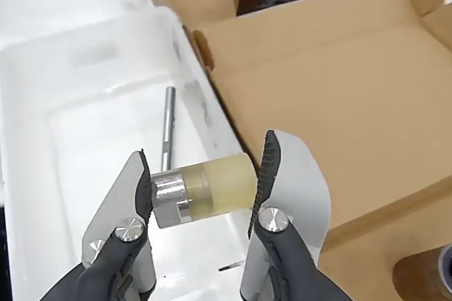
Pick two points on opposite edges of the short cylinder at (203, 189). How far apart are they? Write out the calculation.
Real size ≈ 2.2 cm
Edges: (198, 163), (210, 216)
Apparent size = sqrt((210 - 198)^2 + (216 - 163)^2) = 54 px
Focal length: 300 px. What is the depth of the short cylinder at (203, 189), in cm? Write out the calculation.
Distance from the camera = focal length * real size / apparent size = 300 * 2.2 / 54 = 12.2 cm
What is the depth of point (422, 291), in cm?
25.8
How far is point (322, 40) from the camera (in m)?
0.387
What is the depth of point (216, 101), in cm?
28.8
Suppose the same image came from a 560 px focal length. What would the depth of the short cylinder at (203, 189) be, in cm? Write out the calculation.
Distance from the camera = focal length * real size / apparent size = 560 * 2.2 / 54 = 22.8 cm
